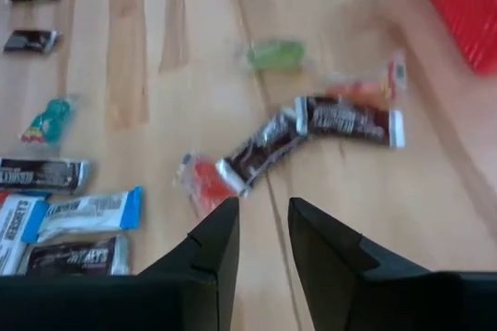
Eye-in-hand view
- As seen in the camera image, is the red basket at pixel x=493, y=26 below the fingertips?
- no
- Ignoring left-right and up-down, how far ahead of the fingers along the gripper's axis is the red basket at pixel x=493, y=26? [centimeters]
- 9.7 cm
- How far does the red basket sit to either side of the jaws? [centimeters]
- 13.7 cm to the right
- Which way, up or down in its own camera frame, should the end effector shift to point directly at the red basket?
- up
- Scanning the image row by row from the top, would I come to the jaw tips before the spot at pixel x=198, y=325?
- yes
